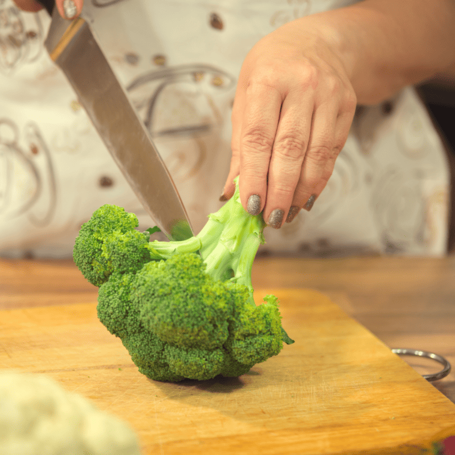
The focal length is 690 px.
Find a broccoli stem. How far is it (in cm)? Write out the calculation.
Pixel: (231, 242)
Opposite edges: (236, 185), (249, 302)
Span in the image = √((249 - 236)² + (302 - 185)²) = 118 px
Real span ≈ 7.8 cm
Depth = focal length · real span / span in the image = 690 · 7.8 / 118 = 45.6 cm
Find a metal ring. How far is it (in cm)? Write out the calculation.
Pixel: (428, 356)
Opposite edges: (392, 349), (448, 373)
Span in the image = √((448 - 392)² + (373 - 349)²) = 61 px
Real span ≈ 4.1 cm
Depth = focal length · real span / span in the image = 690 · 4.1 / 61 = 46.4 cm
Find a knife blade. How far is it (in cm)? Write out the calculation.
Pixel: (118, 123)
Opposite edges: (53, 9), (184, 237)
Span in the image = √((184 - 53)² + (237 - 9)²) = 263 px
Real span ≈ 18.6 cm
Depth = focal length · real span / span in the image = 690 · 18.6 / 263 = 48.8 cm
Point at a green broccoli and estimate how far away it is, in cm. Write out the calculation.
Pixel: (181, 294)
Opposite edges: (77, 238), (282, 346)
Span in the image = √((282 - 77)² + (346 - 238)²) = 232 px
Real span ≈ 13.8 cm
Depth = focal length · real span / span in the image = 690 · 13.8 / 232 = 41.0 cm
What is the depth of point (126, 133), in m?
0.485
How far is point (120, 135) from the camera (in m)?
0.488
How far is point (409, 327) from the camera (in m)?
0.532
